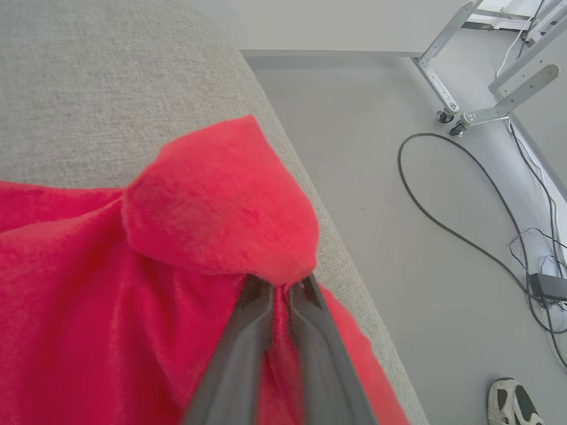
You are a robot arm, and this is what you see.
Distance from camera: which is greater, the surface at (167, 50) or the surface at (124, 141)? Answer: the surface at (167, 50)
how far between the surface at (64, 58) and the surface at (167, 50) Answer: about 6.8 cm
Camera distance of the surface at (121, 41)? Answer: about 20.4 cm
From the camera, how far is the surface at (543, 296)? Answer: about 66.4 cm
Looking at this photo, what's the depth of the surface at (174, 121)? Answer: about 18.3 cm
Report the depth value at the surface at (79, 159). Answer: about 14.6 cm
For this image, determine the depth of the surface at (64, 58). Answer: about 17.6 cm
